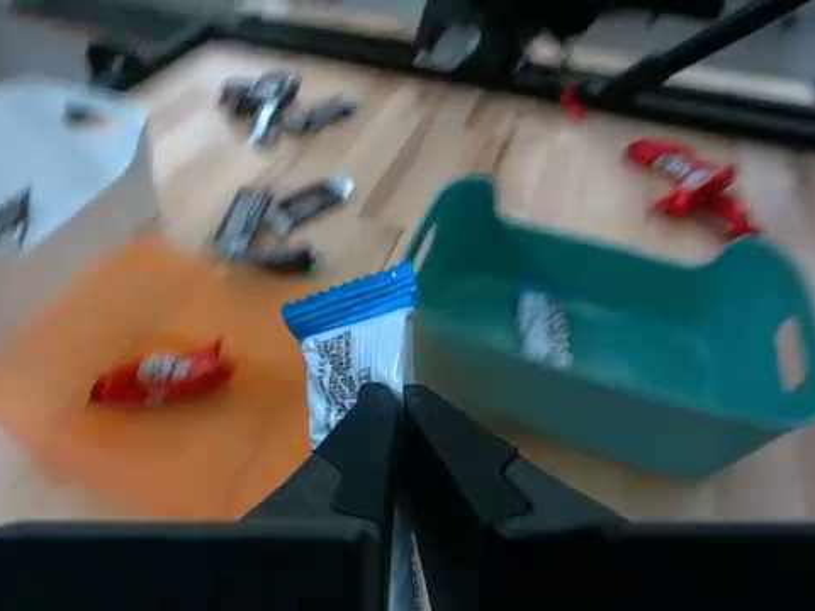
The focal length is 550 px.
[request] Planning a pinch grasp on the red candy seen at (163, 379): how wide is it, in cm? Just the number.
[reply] 3.0
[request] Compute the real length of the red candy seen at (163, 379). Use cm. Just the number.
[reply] 7.7
